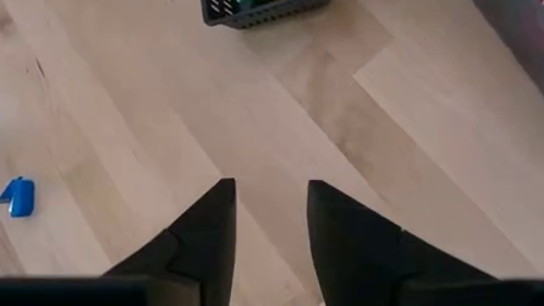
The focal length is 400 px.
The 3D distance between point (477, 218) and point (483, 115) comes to 76 mm.
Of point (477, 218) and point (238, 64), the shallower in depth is point (477, 218).
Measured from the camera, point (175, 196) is 368 mm away.
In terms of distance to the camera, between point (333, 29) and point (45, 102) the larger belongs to point (45, 102).
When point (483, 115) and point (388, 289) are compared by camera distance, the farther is point (483, 115).
